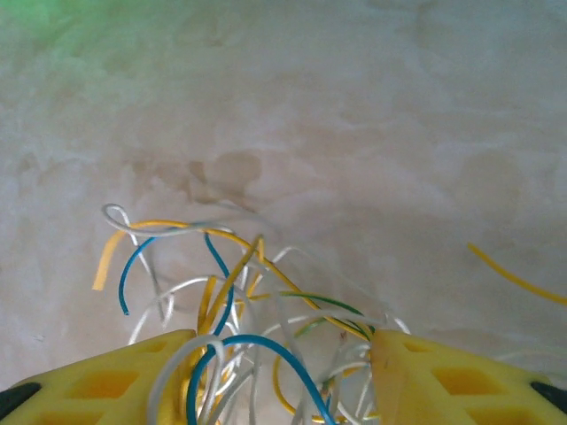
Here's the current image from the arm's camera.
Between the spot at pixel x=270, y=71 and the spot at pixel x=319, y=185, the one lying at greater depth is the spot at pixel x=270, y=71.
The distance from the camera to the spot at pixel x=18, y=325 is 0.19m.
The estimated depth of the spot at pixel x=11, y=120 from the camera is 0.24m.
From where the picture was taken, the spot at pixel x=57, y=264 is about 0.19m away.
Given the spot at pixel x=494, y=393 and the spot at pixel x=494, y=123, the farther one from the lens is the spot at pixel x=494, y=123.
The 3D distance between the spot at pixel x=18, y=325 and the spot at pixel x=11, y=120 comes to 0.14m.
Between the spot at pixel x=270, y=71 and the spot at pixel x=57, y=264, the distance is 0.15m.
